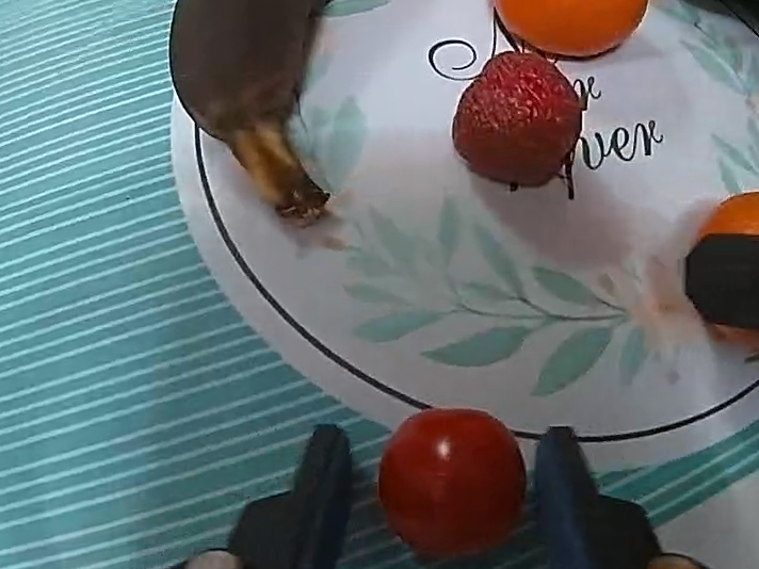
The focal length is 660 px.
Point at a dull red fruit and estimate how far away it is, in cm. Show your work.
Location: (517, 115)
Endpoints: (461, 99), (577, 138)
Apparent span = √((577 - 461)² + (138 - 99)²) = 122 px
Physical span ≈ 2.8 cm
Depth = focal length · physical span / apparent span = 660 · 2.8 / 122 = 15.1 cm
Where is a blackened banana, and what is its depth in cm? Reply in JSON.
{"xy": [244, 23], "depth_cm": 14.4}
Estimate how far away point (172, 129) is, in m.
0.157
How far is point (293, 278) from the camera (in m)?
0.144
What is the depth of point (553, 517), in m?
0.101
